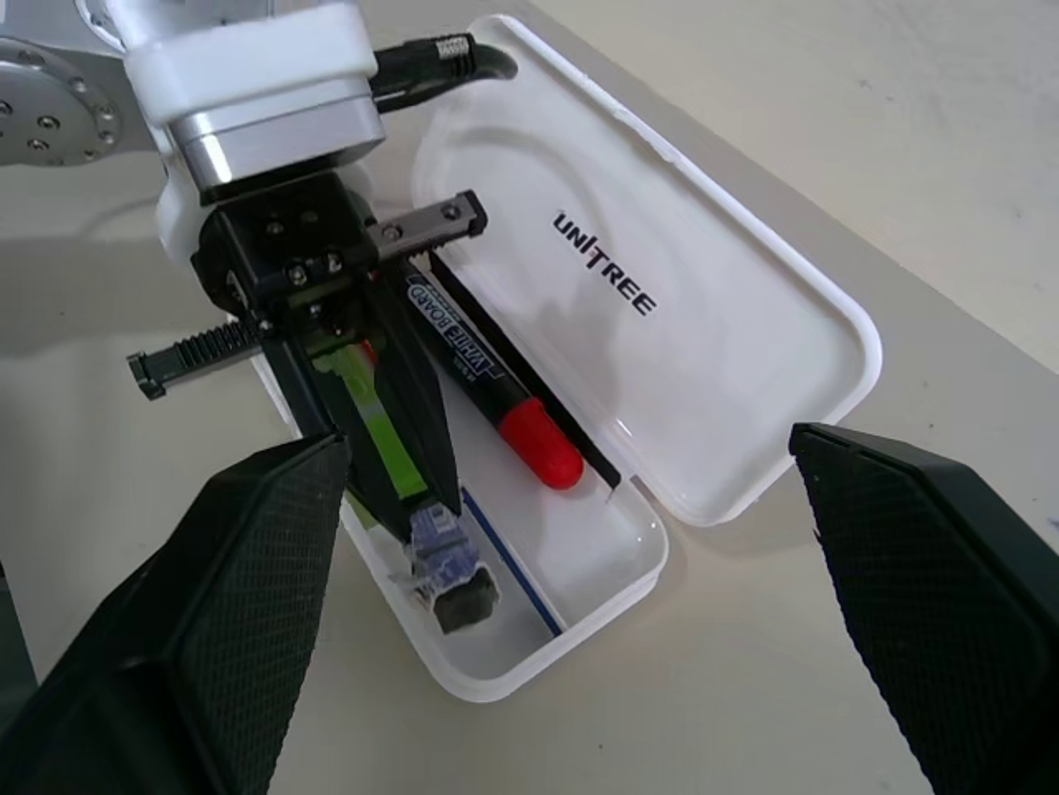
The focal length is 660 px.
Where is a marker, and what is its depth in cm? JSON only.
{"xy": [493, 390], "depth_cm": 23.7}
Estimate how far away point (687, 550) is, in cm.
22.3
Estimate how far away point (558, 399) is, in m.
0.245
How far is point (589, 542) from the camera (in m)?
0.216
